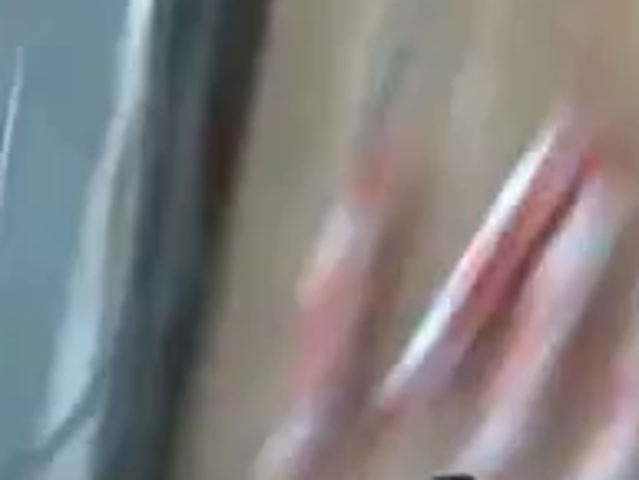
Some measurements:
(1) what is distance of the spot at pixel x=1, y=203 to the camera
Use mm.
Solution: 311 mm
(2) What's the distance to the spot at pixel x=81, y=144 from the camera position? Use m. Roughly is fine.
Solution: 0.29 m
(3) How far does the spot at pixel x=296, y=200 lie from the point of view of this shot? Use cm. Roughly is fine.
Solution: 27 cm
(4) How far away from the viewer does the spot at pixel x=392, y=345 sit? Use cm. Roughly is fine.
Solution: 25 cm
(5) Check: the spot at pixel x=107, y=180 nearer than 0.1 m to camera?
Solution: no
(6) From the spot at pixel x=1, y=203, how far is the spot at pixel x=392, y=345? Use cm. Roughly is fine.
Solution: 12 cm
